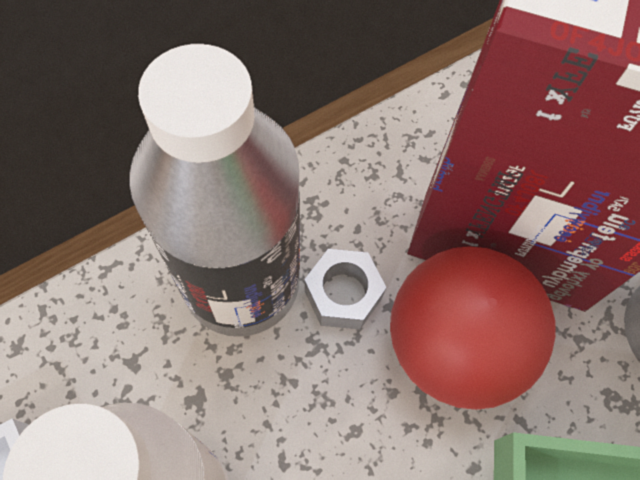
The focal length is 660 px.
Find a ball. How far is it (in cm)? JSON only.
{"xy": [472, 328], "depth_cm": 24.3}
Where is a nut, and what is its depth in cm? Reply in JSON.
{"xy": [354, 269], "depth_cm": 30.8}
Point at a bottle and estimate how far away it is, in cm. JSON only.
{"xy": [218, 191], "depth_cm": 19.4}
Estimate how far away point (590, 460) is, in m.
0.281
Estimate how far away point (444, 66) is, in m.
1.110
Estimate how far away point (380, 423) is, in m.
0.291
